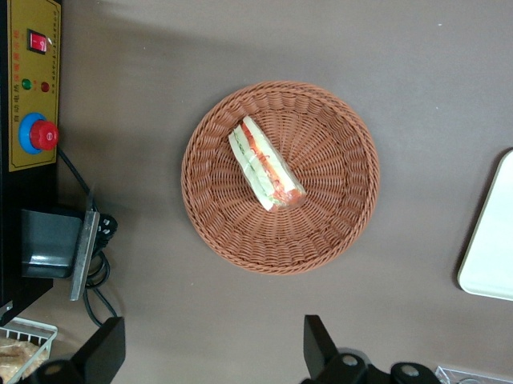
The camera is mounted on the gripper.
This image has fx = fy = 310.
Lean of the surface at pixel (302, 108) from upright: 29 degrees
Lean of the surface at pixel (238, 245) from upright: 36 degrees
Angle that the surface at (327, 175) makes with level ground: 6 degrees
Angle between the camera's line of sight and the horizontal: 78 degrees
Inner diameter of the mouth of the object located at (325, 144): 276 millimetres
